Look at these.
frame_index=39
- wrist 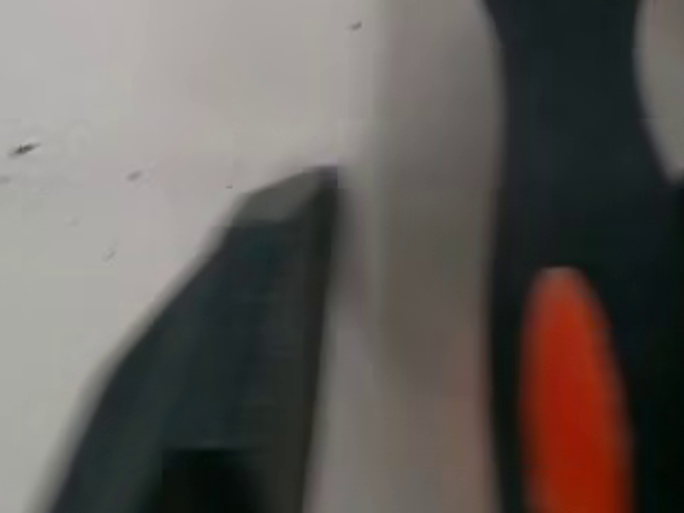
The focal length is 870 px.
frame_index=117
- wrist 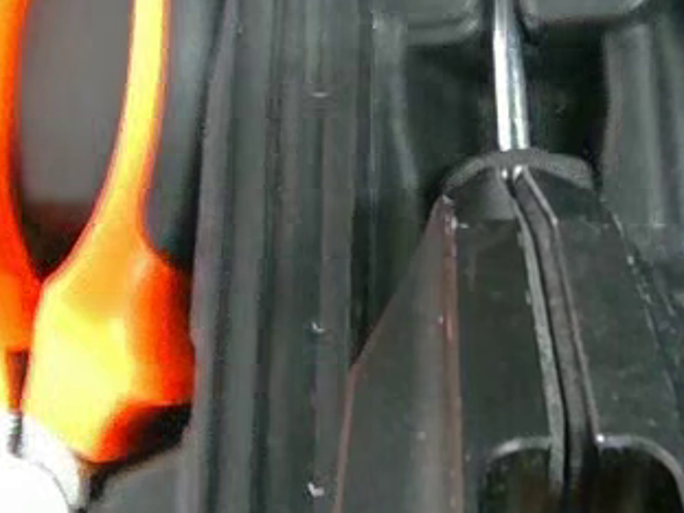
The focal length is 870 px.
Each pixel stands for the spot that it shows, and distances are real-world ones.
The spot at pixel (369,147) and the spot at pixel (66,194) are 4.7 cm apart.
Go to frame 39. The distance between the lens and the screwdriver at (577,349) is 8.2 cm.
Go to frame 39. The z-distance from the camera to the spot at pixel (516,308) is 8.8 cm.
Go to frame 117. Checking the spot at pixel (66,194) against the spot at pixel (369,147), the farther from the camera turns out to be the spot at pixel (66,194).
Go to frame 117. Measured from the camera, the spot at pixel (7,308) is 12.1 cm away.
